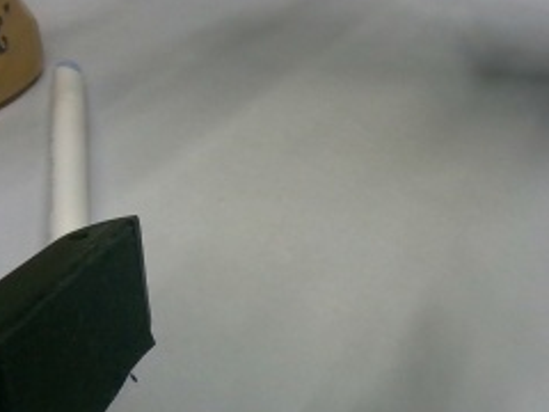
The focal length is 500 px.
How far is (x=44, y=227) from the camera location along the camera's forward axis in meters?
0.190

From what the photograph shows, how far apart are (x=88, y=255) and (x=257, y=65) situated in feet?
0.682

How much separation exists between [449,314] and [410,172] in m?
0.073

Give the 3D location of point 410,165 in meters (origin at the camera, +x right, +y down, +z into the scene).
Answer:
(0.064, -0.019, 0.226)

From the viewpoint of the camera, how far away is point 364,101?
0.255m

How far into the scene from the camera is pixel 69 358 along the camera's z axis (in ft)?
0.231

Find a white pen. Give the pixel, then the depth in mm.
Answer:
(67, 149), 201 mm

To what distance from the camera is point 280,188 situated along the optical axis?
0.690 ft

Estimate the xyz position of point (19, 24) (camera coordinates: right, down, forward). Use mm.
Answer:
(-102, -74, 219)

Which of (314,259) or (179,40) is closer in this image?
(314,259)

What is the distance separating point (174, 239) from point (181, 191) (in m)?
0.024

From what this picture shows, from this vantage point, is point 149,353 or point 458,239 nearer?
point 149,353

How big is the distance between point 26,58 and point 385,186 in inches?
6.41

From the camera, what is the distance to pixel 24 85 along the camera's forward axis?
0.232m

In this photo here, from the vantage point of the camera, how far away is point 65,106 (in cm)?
21.7

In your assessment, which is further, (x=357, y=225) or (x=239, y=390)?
(x=357, y=225)

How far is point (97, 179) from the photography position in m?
0.207

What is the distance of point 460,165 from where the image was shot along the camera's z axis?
0.751 ft
